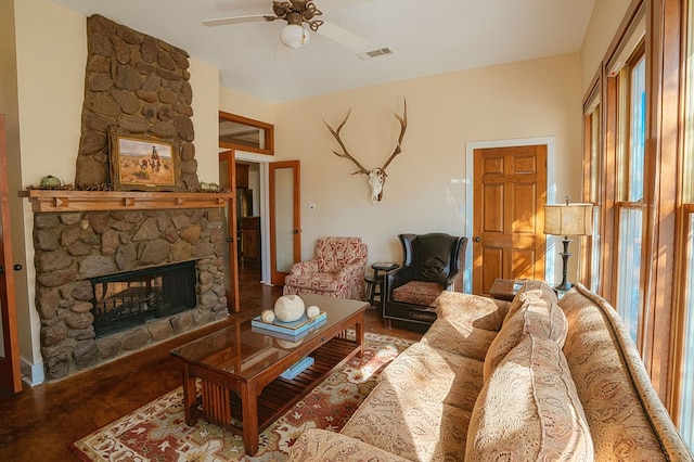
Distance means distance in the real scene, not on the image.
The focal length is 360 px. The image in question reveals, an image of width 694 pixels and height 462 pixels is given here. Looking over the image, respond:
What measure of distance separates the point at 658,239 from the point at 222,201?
3852 mm

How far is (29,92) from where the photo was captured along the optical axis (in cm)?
273

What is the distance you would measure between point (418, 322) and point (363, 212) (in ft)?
6.19

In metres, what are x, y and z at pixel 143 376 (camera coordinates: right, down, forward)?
(-1.62, 1.17, 2.89)

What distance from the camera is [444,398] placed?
1.67 meters

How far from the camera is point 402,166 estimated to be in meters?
4.77

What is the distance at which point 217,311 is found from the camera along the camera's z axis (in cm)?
420

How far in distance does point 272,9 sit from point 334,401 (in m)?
2.90

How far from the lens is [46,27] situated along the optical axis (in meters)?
2.81

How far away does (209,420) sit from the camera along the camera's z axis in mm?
2104

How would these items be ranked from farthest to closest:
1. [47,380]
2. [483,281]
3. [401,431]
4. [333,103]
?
[333,103] > [483,281] > [47,380] > [401,431]

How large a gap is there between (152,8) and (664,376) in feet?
13.1

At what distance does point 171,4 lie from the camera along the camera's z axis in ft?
9.49

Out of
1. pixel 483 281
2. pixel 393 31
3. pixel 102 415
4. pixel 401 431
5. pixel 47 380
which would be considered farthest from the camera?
pixel 483 281

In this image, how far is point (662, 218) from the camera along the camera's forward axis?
143 centimetres

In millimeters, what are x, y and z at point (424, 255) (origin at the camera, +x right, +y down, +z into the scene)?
(930, 293, 4344)

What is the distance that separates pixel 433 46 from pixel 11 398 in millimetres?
4610

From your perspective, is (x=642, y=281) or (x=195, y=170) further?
(x=195, y=170)

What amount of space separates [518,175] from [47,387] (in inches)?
190

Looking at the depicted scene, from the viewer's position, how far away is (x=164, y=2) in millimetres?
2861

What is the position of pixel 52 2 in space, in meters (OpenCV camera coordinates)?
(-2.30, -1.78, 2.83)

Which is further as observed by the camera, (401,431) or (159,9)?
(159,9)

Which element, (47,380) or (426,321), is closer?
(47,380)
